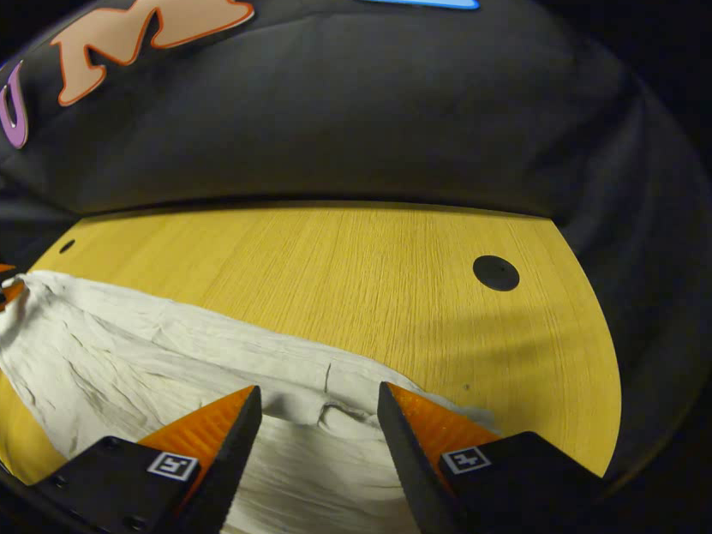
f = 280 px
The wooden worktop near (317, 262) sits 294 mm from the camera.
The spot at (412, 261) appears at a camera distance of 291 mm.
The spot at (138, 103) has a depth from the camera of 234 mm.
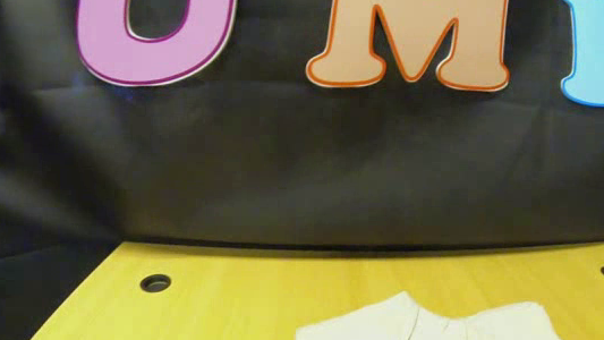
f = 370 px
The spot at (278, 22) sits 456 mm from the camera.
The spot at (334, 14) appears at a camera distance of 446 mm.
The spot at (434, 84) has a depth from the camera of 486 mm.
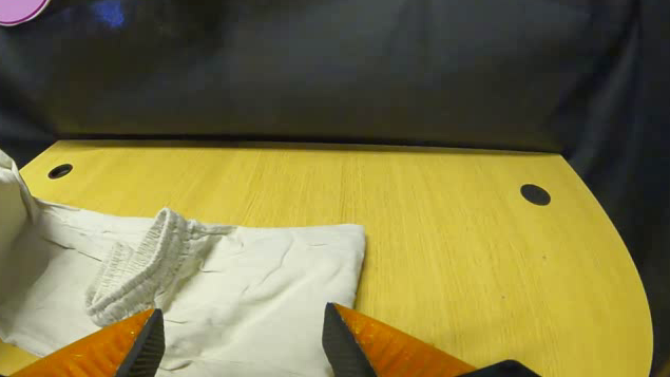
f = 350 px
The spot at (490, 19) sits 417 mm from the camera.
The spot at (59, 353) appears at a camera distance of 82 mm.
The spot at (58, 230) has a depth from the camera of 362 mm.
